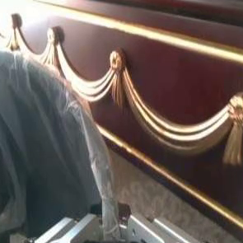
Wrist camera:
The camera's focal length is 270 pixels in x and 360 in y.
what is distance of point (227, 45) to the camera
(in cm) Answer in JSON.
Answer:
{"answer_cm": 18.4}
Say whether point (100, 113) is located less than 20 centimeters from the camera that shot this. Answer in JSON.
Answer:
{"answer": false}
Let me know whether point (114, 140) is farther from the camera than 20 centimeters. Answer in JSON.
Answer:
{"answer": true}
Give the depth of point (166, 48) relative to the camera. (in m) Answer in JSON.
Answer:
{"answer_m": 0.219}
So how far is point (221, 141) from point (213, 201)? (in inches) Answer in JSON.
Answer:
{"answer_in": 1.8}
